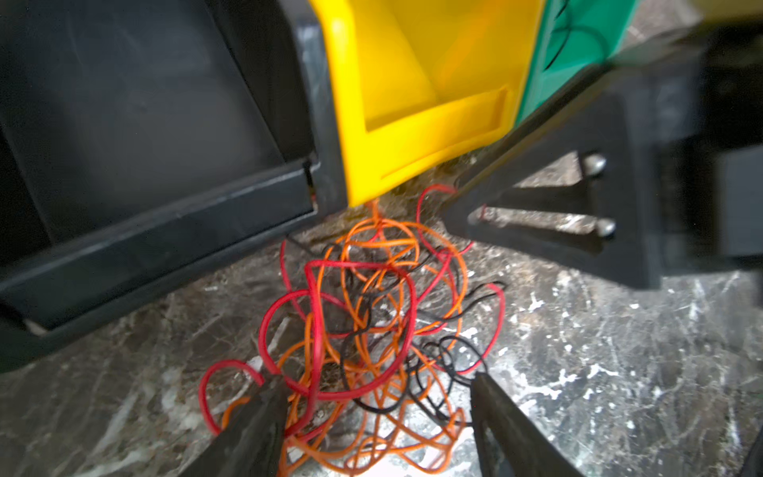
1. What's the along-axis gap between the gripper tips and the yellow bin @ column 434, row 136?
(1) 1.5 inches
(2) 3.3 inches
(2) 3.3 inches
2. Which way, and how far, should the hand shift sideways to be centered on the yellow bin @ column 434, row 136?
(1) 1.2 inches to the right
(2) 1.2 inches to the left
(1) 1.2 inches to the right
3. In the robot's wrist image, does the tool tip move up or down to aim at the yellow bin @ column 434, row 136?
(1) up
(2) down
(1) up
